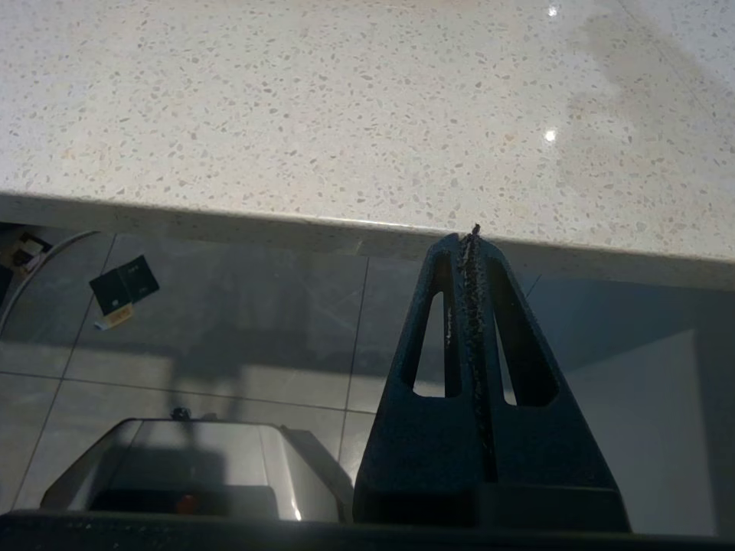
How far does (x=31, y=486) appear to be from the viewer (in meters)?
1.007

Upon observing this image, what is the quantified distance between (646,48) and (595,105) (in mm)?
58

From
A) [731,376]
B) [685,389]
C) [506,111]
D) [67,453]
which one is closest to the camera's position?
[506,111]

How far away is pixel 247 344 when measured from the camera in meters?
1.092

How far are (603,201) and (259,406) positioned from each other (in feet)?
3.028

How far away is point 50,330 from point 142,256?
23.8cm

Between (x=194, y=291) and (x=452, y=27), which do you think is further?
(x=194, y=291)

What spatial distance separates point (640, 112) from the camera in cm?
26.2

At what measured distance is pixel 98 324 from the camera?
3.701 ft

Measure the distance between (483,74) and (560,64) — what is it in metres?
0.047

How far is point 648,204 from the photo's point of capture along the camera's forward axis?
9.46 inches

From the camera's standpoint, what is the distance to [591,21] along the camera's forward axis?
0.946 feet

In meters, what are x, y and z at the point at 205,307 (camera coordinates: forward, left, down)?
(1.129, 0.354, 0.070)

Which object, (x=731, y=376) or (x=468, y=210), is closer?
(x=468, y=210)

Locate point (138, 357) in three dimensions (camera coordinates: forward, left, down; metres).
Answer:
(1.095, 0.482, 0.175)

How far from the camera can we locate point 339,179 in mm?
256

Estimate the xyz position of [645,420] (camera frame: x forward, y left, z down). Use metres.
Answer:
(0.411, -0.246, 0.128)

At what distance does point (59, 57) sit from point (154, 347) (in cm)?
89.3

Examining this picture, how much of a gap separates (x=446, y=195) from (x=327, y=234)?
0.064m

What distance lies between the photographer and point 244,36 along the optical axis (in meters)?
0.298

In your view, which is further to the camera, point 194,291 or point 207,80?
point 194,291

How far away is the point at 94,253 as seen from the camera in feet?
3.909

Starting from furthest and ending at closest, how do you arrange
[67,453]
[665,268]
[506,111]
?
[67,453], [506,111], [665,268]
